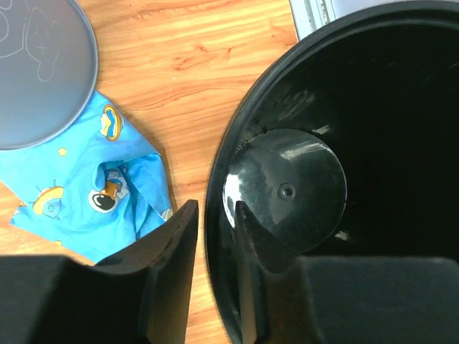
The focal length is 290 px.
Q: Assess if point (169, 50) is at a larger distance from the camera than the blue printed cloth seen at (104, 193).
A: yes
Q: Find the depth of point (397, 186). Round it.
A: approx. 0.23 m
Q: Determine whether point (91, 25) is located at a distance greater than 0.68 m from the camera.
A: no
Q: Which one is more in the foreground, point (48, 136) or point (276, 242)?
A: point (276, 242)
